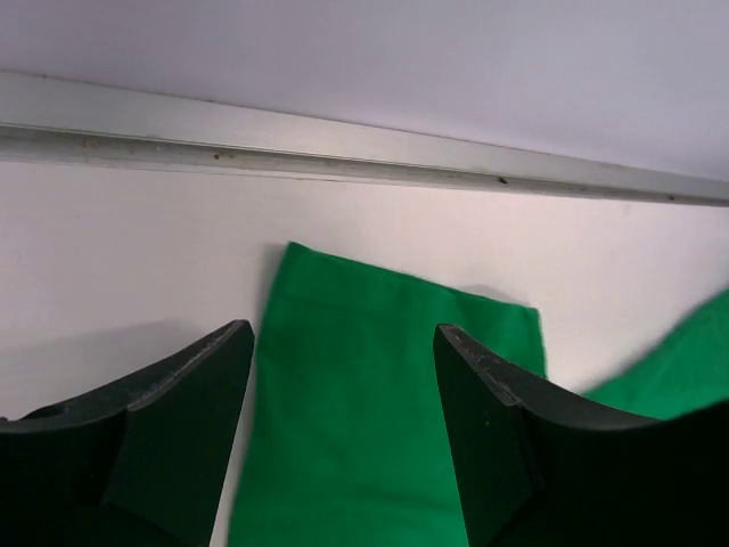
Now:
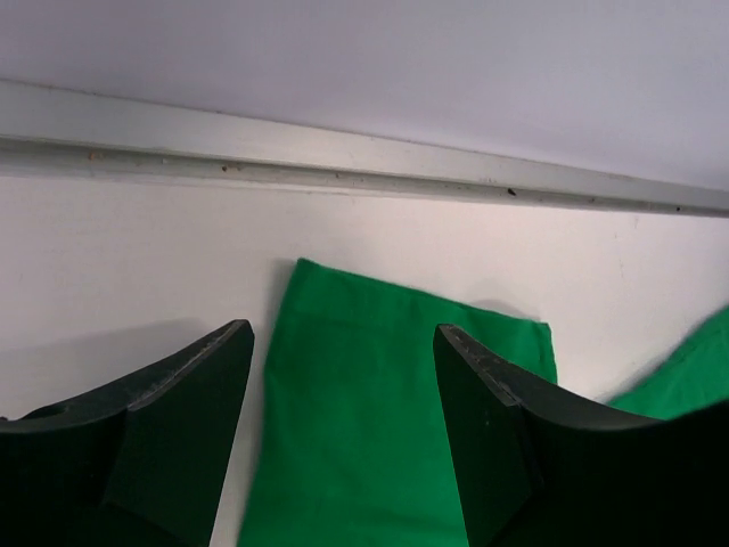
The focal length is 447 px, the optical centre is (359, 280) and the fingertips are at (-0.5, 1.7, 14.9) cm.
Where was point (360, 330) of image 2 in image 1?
[349, 313]
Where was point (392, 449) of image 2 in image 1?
[381, 427]
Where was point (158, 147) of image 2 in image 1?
[151, 135]
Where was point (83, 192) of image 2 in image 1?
[78, 178]
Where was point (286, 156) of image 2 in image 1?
[277, 144]
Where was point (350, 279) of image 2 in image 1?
[340, 264]
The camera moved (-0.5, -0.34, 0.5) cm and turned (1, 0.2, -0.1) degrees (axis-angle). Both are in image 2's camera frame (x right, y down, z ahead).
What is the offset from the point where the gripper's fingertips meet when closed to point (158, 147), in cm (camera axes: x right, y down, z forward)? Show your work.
Same point in image 1: (151, 135)
Lens distortion: small
With the camera's turn undone = (151, 135) rotated by (-1, -0.2, 0.1) degrees = (150, 143)
Shift in x = 150 - 158 = -8 px, too small to triangulate
Depth ≈ 16.2 cm
Right of the camera = (x - centre x) · depth / focal length = (158 - 359) · 16.2 / 447 = -7.3 cm
Down from the camera = (y - centre y) · depth / focal length = (147 - 280) · 16.2 / 447 = -4.8 cm
From the fingertips = (right, down, depth) - fingertips = (-7.3, -4.8, 16.2) - (-0.5, 1.7, 14.9) = (-6.8, -6.5, 1.3) cm
Between the fingers? no
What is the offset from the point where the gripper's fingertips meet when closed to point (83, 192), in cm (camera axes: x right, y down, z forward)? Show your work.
Same point in image 1: (78, 178)
Lens distortion: small
With the camera's turn undone = (78, 178) rotated by (-1, -0.2, 0.1) degrees = (77, 185)
Shift in y = 185 - 192 = -7 px, too small to triangulate
Depth ≈ 14.5 cm
Right of the camera ≈ -9.1 cm
Down from the camera ≈ -2.9 cm
From the fingertips = (right, down, depth) - fingertips = (-9.1, -2.9, 14.5) - (-0.5, 1.7, 14.9) = (-8.6, -4.6, -0.4) cm
Between the fingers? no
